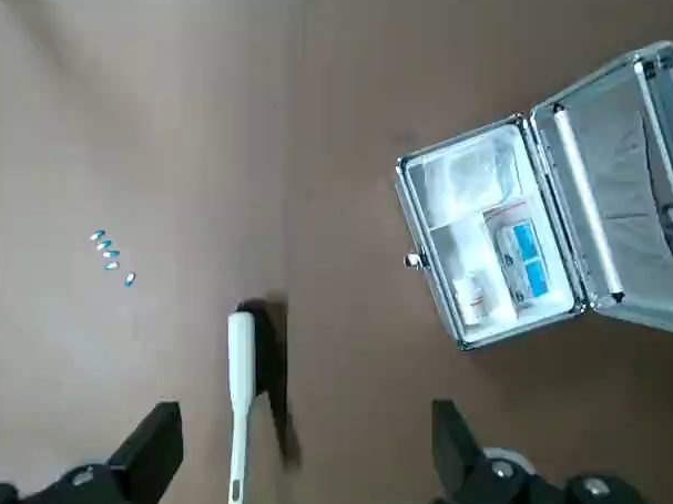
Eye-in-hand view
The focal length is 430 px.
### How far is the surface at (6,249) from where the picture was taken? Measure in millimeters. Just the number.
676

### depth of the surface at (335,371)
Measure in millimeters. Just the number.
655

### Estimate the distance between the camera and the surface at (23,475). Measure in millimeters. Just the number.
705

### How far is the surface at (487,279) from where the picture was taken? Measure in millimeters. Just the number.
537

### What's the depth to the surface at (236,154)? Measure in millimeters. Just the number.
638

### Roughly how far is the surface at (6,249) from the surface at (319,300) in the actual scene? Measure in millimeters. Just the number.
508

